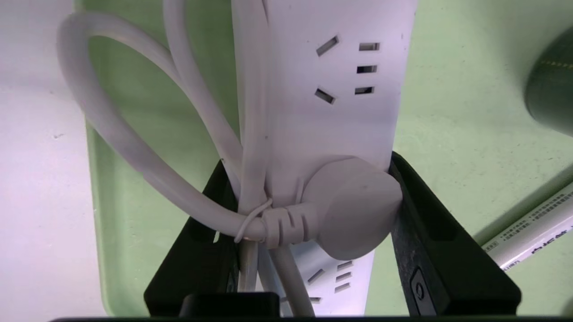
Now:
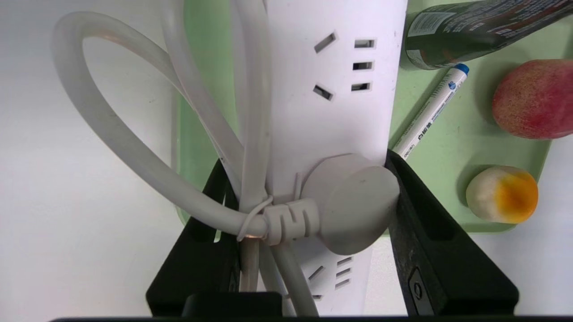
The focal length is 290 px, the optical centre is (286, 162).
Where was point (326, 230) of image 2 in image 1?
moved
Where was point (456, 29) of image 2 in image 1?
out of view
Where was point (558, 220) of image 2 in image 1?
out of view
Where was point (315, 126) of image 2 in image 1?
moved
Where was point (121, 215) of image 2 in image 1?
[38, 279]
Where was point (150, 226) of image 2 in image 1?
[82, 295]
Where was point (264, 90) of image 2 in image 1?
moved
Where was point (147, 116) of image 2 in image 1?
[63, 153]
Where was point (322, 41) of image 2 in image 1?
moved
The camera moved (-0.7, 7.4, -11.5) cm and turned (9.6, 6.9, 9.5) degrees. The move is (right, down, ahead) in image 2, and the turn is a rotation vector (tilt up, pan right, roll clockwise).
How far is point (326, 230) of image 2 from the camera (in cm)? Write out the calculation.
Match in image 1: it moved, so can't triangulate
Depth ≈ 9.4 cm
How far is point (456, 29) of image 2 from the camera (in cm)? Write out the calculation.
Match in image 1: out of view, so can't triangulate
Depth ≈ 17.6 cm
